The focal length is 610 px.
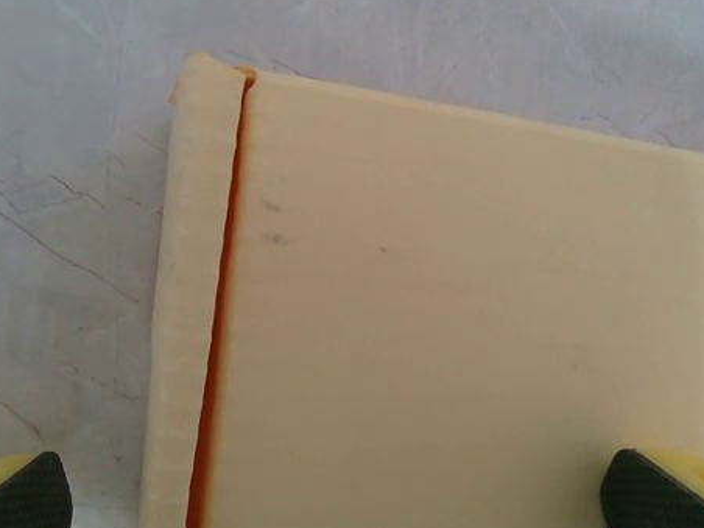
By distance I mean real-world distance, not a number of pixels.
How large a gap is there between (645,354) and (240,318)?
6.5cm

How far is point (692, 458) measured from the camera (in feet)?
0.285

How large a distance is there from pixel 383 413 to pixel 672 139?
10.4 cm

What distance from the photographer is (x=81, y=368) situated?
101 millimetres

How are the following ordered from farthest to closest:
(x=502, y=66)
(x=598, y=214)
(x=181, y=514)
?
(x=502, y=66)
(x=598, y=214)
(x=181, y=514)

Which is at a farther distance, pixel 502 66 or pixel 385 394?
pixel 502 66

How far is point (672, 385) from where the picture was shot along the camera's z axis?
100 mm

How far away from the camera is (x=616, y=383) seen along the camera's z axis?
96 millimetres

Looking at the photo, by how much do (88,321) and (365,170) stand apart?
5.6cm

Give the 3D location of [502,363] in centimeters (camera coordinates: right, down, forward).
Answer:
(2.1, 1.4, 8.9)

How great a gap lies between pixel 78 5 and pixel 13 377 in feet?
0.203

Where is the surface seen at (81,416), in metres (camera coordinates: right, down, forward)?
(-0.046, 0.026, 0.102)

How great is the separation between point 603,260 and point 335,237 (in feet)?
0.145

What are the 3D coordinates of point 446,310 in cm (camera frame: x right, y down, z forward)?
(1.3, 0.6, 8.5)

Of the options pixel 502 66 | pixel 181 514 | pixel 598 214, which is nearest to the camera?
pixel 181 514

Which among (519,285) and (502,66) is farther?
(502,66)

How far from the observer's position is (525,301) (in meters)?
0.090

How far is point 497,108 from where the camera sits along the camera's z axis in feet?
0.412

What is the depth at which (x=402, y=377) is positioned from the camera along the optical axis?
83mm

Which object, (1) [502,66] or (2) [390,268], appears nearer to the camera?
(2) [390,268]

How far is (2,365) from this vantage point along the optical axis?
97 millimetres

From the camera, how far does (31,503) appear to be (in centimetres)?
8.3
